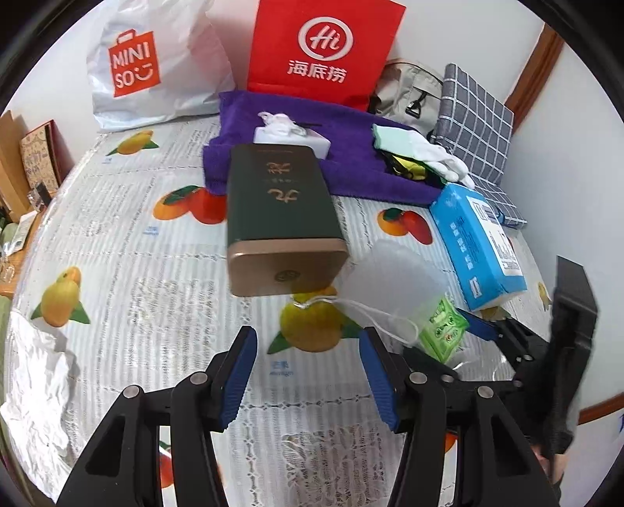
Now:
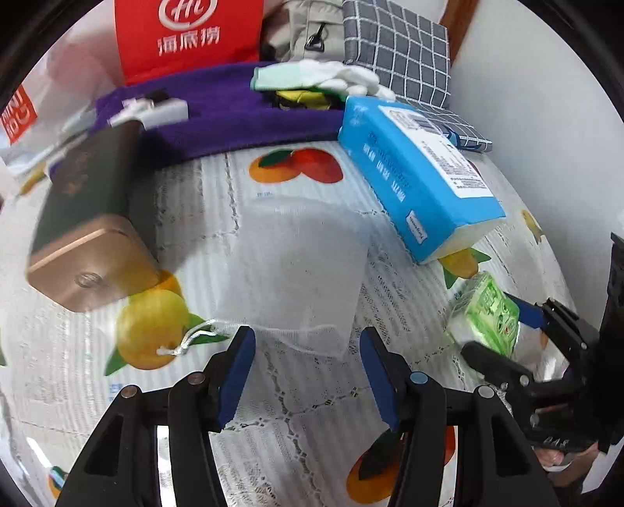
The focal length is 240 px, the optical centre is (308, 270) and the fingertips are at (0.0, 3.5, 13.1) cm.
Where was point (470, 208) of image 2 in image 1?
[509, 283]
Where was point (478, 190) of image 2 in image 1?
[515, 270]
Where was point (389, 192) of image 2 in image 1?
[462, 260]
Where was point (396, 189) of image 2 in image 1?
[468, 261]
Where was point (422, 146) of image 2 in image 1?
[489, 235]
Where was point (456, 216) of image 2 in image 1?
[501, 286]
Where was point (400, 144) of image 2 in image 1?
[477, 231]
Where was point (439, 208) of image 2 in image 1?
[493, 280]
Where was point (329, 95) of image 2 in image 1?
[429, 171]
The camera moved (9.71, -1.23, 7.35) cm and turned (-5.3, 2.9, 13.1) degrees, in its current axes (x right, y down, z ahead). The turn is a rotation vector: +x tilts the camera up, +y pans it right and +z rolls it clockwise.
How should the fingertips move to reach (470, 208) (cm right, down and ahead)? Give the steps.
Same point in image 1: (509, 283)
Lens distortion: too large to triangulate
Estimated depth ≈ 13.1 cm
Right of the camera ≈ 11.0 cm
Down from the camera ≈ -4.2 cm
From the fingertips = (right, down, depth) - fingertips = (11.0, -4.2, 13.1) - (0.0, 3.5, 13.1) = (11.0, -7.7, 0.0) cm
Would closing now pinch that exact spot? no
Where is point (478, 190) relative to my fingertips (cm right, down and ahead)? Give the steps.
Same point in image 1: (515, 270)
Lens distortion: noticeable, but triangulation still works here
With the camera's turn undone = (515, 270) rotated by (5.3, -2.9, -13.1) degrees = (490, 204)
Disparity in y = 204 - 190 = 14 px
Pixels from centre = 204 - 270 = -66 px
Depth = (focal length × move down - pixels from centre × move ahead) / disparity = (240 × (-1.23) - (-66) × 7.35) / 14 = (-295.2 - (-485.1)) / 14 = 189.9 / 14 = 13.6 cm
Right of the camera ≈ 12.5 cm
Down from the camera ≈ -5.9 cm
From the fingertips = (right, down, depth) - fingertips = (12.5, -5.9, 13.6) - (0.0, 3.5, 13.1) = (12.5, -9.4, 0.5) cm
Would closing now pinch that exact spot? no
